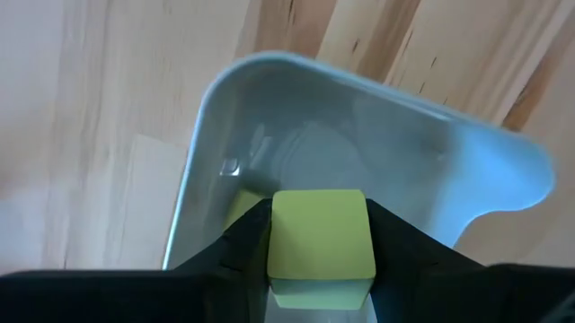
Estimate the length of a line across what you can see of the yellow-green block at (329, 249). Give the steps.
Real span ≈ 3.0 cm
Opposite edges: (269, 249), (373, 249)
Span in pixels = 373 - 269 = 104 px
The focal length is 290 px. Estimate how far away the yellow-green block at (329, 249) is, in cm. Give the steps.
Distance = focal length × real span / span in pixels = 290 × 3.0 / 104 = 8.4 cm
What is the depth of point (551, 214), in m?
0.205
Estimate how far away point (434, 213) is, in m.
0.184
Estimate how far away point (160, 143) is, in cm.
16.8
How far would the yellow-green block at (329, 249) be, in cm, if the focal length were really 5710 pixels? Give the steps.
Distance = focal length × real span / span in pixels = 5710 × 3.0 / 104 = 164.7 cm
